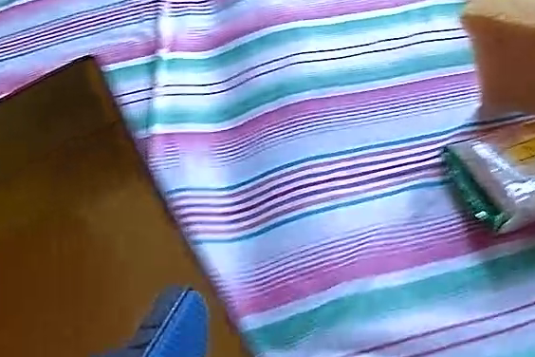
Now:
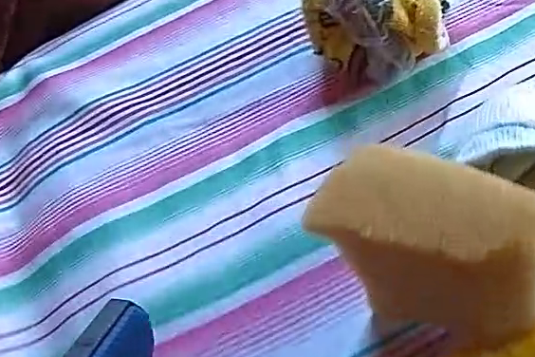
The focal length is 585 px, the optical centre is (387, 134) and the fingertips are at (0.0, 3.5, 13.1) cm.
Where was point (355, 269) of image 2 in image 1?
[479, 58]
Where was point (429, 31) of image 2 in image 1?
out of view
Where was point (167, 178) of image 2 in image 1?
[346, 11]
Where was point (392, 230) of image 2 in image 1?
[515, 16]
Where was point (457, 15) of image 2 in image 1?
out of view
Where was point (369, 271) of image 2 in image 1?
[491, 51]
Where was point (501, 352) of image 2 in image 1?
out of view
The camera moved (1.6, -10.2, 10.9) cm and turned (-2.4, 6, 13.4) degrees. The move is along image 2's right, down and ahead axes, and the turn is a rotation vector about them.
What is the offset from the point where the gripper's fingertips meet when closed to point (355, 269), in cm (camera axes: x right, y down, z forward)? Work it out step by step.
Match in image 1: (479, 58)
Lens distortion: small
Corrected for the turn = (479, 58) rotated by (2.4, -6, -13.4) degrees = (395, 22)
Disparity in y = 22 - 269 = -247 px
Pixels from centre = 22 - 134 = -112 px
Depth = (focal length · move down - pixels from centre · move ahead) / disparity = (585 · (-10.2) - (-112) · 10.9) / (-247) = (-5967 - (-1220.8)) / (-247) = -4746.2 / (-247) = 19.2 cm
Right of the camera = (x - centre x) · depth / focal length = (355 - 387) · 19.2 / 585 = -1.1 cm
Down from the camera = (y - centre y) · depth / focal length = (269 - 134) · 19.2 / 585 = 4.4 cm
Offset = (right, down, depth) - fingertips = (-1.1, 4.4, 19.2) - (0.0, 3.5, 13.1) = (-1.1, 0.9, 6.1) cm
If I closed now, would that point be between the fingertips? no
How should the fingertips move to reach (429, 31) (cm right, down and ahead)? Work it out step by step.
Match in image 1: out of view, so can't triangulate
Estimated depth ≈ 25.8 cm
Right of the camera = (x - centre x) · depth / focal length = (429 - 387) · 25.8 / 585 = 1.9 cm
Down from the camera = (y - centre y) · depth / focal length = (31 - 134) · 25.8 / 585 = -4.5 cm
Offset = (right, down, depth) - fingertips = (1.9, -4.5, 25.8) - (0.0, 3.5, 13.1) = (1.9, -8.0, 12.7) cm
If I closed now, would that point be between the fingertips? no
